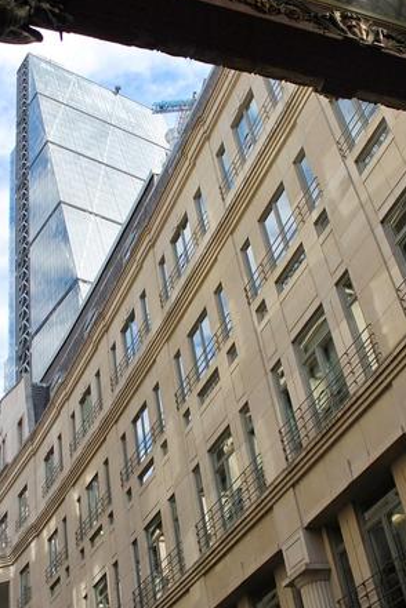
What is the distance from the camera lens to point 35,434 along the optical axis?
37619 millimetres

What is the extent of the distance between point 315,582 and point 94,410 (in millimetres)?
16338

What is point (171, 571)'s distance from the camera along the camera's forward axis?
75.4 ft

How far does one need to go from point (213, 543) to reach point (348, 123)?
36.5 feet

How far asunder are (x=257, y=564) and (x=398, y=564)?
4274 mm

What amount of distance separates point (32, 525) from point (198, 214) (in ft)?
59.0

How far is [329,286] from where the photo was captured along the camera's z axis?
18.0 metres

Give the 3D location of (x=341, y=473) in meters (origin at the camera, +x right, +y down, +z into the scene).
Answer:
(2.83, 3.47, 16.20)

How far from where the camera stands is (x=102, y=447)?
3012 centimetres

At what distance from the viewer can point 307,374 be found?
18.6m

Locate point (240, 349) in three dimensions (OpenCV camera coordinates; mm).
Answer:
(1015, 1222, 21242)

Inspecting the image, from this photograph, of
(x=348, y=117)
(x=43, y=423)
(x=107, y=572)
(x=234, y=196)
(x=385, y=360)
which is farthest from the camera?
(x=43, y=423)

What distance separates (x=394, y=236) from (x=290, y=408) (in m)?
4.99

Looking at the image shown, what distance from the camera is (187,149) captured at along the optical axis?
86.3 feet

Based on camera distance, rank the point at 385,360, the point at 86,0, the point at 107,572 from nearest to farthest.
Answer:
the point at 86,0
the point at 385,360
the point at 107,572

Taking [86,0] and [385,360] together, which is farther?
[385,360]

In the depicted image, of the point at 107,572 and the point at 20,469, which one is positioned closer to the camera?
the point at 107,572

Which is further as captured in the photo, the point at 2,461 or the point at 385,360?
the point at 2,461

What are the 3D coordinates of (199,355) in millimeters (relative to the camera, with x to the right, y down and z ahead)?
(-107, 1547, 23960)

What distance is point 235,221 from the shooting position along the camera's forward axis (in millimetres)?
22728

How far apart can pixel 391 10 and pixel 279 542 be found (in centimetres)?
1213

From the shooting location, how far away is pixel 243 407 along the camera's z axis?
20854mm

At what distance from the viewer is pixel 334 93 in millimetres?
9231
